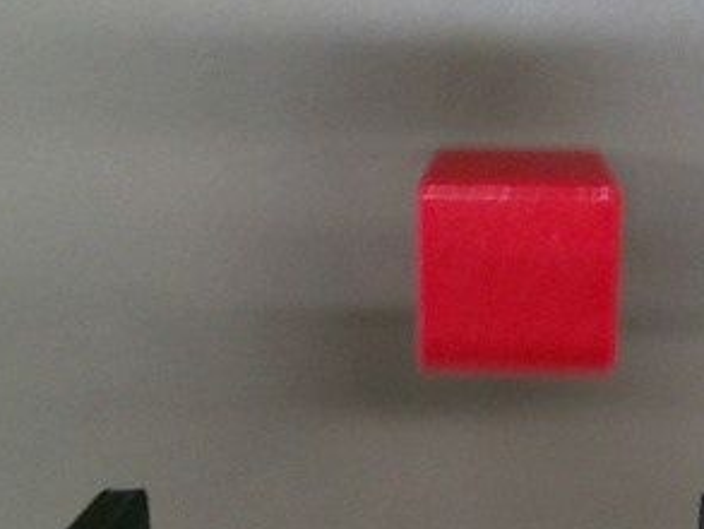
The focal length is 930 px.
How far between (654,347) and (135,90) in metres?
0.166

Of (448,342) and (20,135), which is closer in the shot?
(448,342)

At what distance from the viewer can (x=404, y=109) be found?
25.8 centimetres

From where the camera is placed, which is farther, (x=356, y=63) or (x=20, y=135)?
(x=20, y=135)

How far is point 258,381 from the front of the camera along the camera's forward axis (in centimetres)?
29.1

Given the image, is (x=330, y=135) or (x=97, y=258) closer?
(x=330, y=135)

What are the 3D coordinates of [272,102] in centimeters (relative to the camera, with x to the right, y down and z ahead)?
(-2.2, -4.6, 26.3)

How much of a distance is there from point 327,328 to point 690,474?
11.9 centimetres

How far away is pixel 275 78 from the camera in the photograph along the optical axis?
0.261 meters

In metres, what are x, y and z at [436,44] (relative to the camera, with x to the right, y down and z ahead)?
(0.023, -0.060, 0.251)

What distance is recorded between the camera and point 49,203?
282mm

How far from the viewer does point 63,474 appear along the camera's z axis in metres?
0.311

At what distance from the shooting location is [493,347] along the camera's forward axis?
225 millimetres

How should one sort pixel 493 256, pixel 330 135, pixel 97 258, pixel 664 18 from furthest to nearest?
pixel 97 258, pixel 330 135, pixel 664 18, pixel 493 256

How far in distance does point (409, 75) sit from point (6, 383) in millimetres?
155

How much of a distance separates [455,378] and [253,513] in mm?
78

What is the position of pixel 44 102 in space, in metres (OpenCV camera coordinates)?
(-0.086, -0.046, 0.273)

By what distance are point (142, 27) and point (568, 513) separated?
191 mm

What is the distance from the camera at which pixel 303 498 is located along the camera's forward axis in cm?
30.2

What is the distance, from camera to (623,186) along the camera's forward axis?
25.5 centimetres

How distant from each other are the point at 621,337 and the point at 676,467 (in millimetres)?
46

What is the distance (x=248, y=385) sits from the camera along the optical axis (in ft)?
0.958

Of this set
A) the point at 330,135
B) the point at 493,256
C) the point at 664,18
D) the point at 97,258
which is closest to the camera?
the point at 493,256
